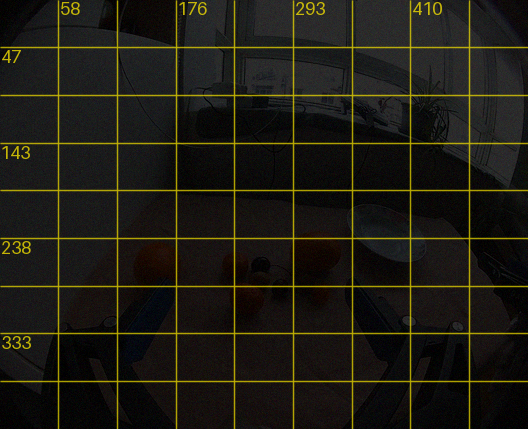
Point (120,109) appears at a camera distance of 258 millimeters.
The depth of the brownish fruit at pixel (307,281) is 256 millimeters.
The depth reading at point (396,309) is 223 millimeters.
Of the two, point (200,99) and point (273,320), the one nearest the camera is point (273,320).
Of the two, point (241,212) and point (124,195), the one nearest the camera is point (124,195).
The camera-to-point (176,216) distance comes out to 396 millimeters.
